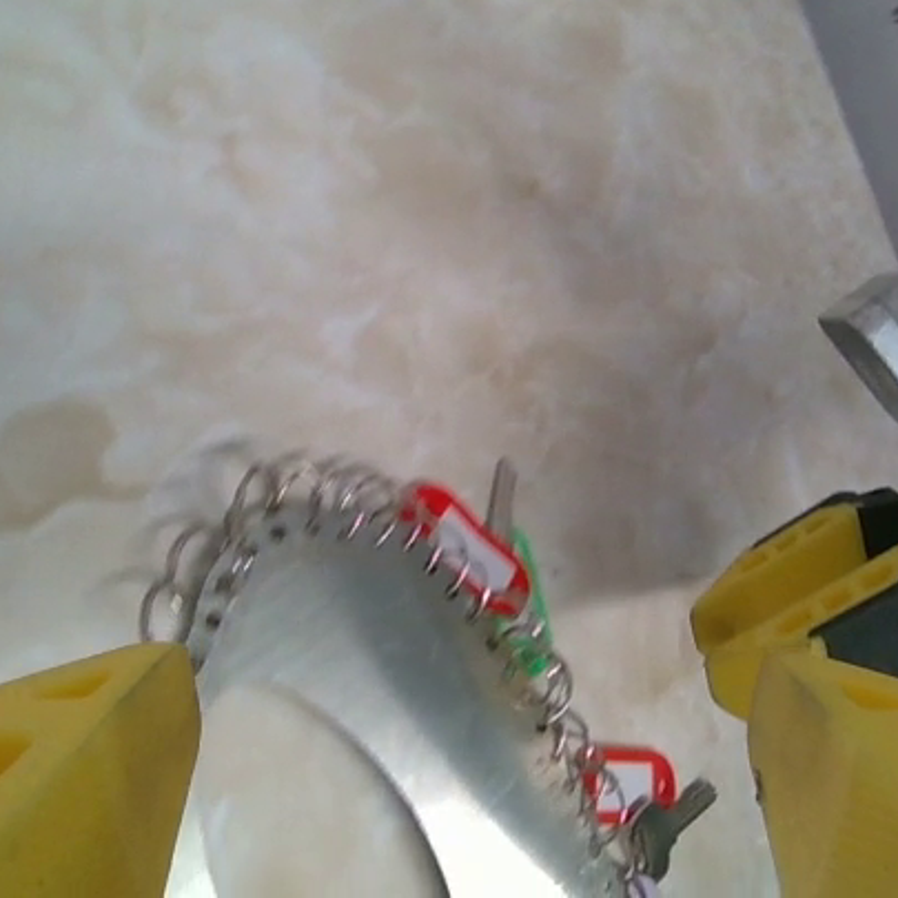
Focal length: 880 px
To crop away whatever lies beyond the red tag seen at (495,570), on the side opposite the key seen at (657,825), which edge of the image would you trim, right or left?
Left
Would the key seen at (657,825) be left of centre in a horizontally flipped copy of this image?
Yes
